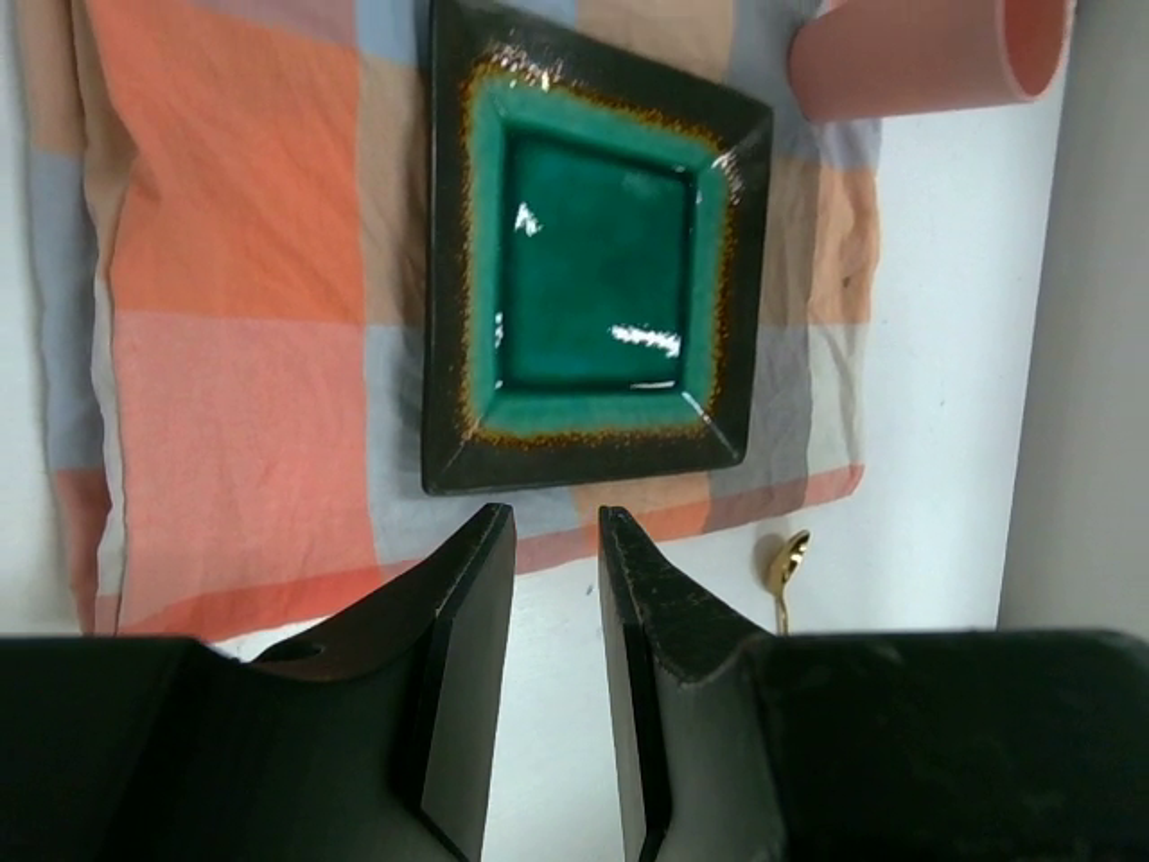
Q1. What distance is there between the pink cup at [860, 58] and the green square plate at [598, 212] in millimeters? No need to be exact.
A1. 183 mm

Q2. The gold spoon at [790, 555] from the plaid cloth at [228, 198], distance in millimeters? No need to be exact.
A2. 399 mm

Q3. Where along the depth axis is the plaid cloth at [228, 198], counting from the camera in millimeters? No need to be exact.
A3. 246 mm

